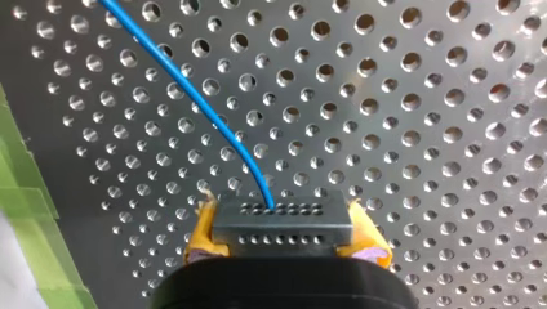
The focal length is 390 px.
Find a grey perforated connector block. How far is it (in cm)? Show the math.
Location: (301, 229)
Edge pixels: (213, 223), (350, 223)
Size in the image = 350 - 213 = 137 px
Actual size ~ 3.9 cm
Depth = focal length * actual size / size in the image = 390 * 3.9 / 137 = 11.1 cm
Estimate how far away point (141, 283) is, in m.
0.289
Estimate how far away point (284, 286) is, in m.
0.079
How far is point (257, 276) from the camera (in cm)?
8.1
